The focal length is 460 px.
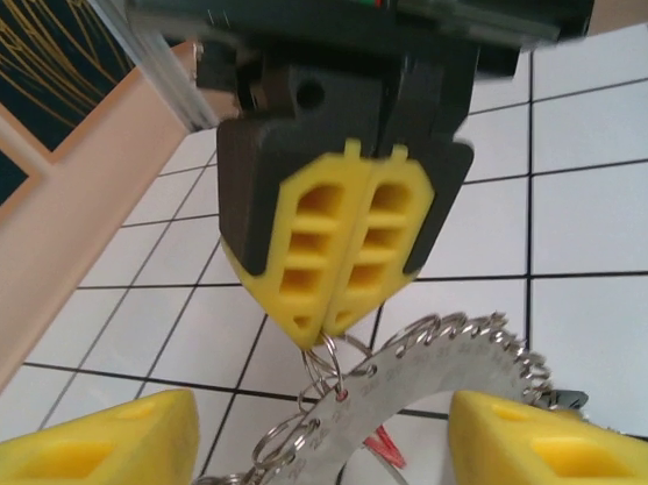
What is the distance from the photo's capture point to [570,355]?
26.1cm

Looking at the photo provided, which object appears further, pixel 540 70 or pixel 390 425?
pixel 540 70

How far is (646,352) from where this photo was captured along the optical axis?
0.24 m

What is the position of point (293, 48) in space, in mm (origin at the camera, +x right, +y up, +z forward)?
(-6, 37, 89)

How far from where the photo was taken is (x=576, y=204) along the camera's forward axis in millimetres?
327

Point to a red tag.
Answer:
(387, 444)

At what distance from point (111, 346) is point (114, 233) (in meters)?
0.22

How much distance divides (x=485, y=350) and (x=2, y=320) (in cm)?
54.9

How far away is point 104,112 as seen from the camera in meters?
0.65

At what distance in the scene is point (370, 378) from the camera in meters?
0.14

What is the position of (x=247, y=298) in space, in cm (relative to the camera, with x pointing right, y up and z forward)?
(-6.8, -5.0, 40.8)

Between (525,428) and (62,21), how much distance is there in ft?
2.39

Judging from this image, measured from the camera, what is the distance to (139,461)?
6.7 centimetres

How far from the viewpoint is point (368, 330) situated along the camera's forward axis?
0.33 metres

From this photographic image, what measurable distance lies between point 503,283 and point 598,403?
0.307 ft

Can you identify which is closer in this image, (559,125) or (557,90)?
(559,125)

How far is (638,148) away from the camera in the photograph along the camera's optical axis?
33.8 cm
